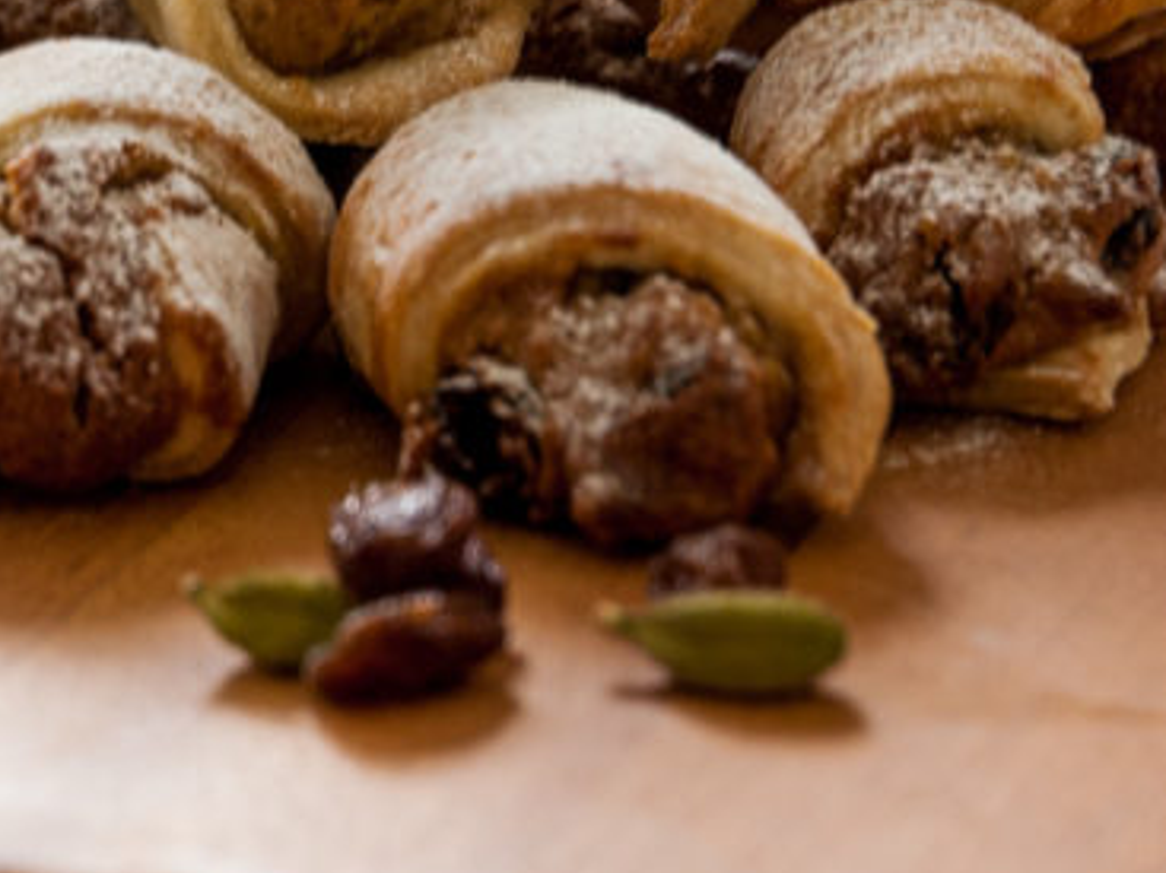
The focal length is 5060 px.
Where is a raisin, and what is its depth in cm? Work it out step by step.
Location: (405, 649)
Edges: (303, 674), (503, 617)
Span in pixels = sqrt((503 - 303)**2 + (674 - 617)**2) = 208 px
Real span ~ 1.2 cm
Depth = focal length * real span / span in pixels = 5060 * 1.2 / 208 = 29.2 cm
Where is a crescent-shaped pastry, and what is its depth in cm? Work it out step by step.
Location: (605, 322)
Edges: (357, 185), (872, 465)
Span in pixels = sqrt((872 - 357)**2 + (465 - 185)**2) = 586 px
Real span ~ 3.6 cm
Depth = focal length * real span / span in pixels = 5060 * 3.6 / 586 = 31.1 cm
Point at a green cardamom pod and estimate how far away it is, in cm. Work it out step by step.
Location: (735, 639)
Edges: (598, 617), (843, 649)
Span in pixels = sqrt((843 - 598)**2 + (649 - 617)**2) = 247 px
Real span ~ 1.4 cm
Depth = focal length * real span / span in pixels = 5060 * 1.4 / 247 = 28.7 cm
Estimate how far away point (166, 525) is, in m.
0.318
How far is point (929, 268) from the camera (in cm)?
32.8
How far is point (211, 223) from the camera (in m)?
0.328
